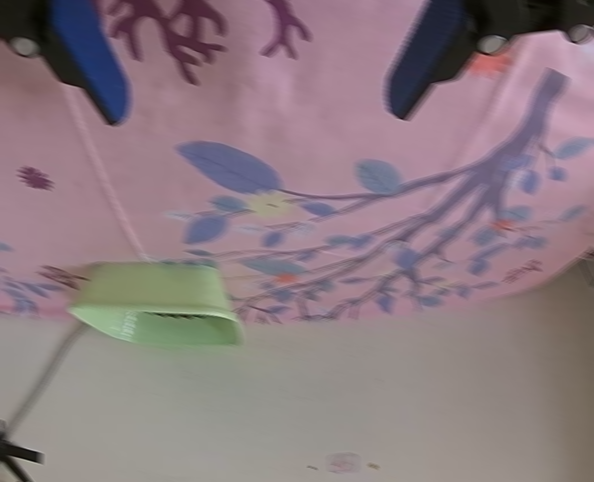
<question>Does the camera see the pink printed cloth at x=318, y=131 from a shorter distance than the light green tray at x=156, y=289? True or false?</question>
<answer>True</answer>
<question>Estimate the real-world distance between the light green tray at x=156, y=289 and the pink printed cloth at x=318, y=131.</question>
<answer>Roughly 20.7 cm in a straight line.</answer>
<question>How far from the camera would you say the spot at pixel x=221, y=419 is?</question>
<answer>I'd say 39.8 cm.</answer>
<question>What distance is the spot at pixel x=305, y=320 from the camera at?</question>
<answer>47.7 cm, roughly.</answer>
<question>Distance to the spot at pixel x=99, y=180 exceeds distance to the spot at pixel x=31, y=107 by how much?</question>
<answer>The spot at pixel x=99, y=180 is 6.1 cm farther back.</answer>
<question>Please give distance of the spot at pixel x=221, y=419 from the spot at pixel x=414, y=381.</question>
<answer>About 26.0 cm, straight-line.</answer>
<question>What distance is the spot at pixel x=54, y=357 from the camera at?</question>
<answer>40.3 cm, roughly.</answer>
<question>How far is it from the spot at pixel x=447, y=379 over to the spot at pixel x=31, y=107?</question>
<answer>That's roughly 54.2 cm.</answer>
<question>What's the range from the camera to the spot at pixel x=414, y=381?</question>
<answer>Approximately 43.5 cm.</answer>
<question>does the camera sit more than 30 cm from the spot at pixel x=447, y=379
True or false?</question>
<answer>True</answer>
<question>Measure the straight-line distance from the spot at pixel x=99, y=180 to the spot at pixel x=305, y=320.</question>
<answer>I get 34.2 cm.</answer>
